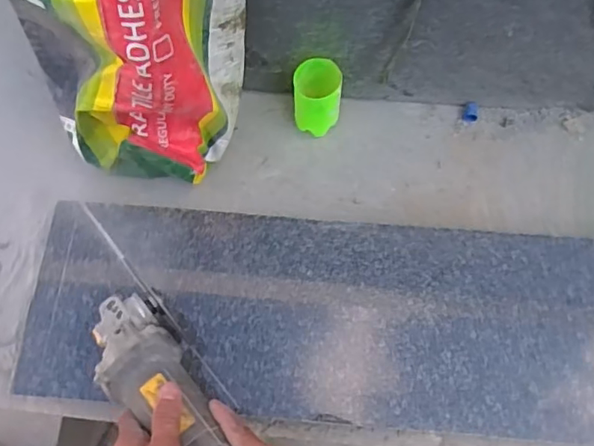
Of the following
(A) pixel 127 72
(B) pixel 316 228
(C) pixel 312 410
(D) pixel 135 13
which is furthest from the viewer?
(B) pixel 316 228

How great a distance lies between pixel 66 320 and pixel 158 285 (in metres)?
0.105

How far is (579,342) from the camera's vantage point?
582 millimetres

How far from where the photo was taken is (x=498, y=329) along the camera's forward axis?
1.932 feet

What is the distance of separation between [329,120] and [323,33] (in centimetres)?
10.4

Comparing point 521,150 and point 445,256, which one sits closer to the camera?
point 445,256

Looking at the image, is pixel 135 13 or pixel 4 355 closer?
pixel 135 13

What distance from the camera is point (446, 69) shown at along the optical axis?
659 millimetres

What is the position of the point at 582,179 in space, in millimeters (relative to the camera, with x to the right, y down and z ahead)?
(351, -53, 680)

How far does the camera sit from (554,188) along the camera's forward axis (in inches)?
26.72

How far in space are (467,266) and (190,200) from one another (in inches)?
13.35

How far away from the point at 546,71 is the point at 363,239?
295 mm

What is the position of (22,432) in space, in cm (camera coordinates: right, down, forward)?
(-57.2, 43.6, 114.9)

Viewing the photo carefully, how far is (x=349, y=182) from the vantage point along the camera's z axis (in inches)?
27.26

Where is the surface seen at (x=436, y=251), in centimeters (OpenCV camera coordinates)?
(15.7, 3.2, 62.1)

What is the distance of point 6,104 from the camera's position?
766 mm

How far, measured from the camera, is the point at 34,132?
74.0 centimetres

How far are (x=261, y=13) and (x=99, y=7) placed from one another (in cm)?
21.5

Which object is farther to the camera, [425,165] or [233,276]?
[425,165]

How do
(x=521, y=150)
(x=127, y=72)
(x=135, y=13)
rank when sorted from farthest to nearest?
(x=521, y=150) → (x=127, y=72) → (x=135, y=13)

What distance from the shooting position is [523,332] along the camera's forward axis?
0.588 m

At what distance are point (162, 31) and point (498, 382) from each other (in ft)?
1.537

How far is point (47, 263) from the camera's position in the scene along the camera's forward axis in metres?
0.626
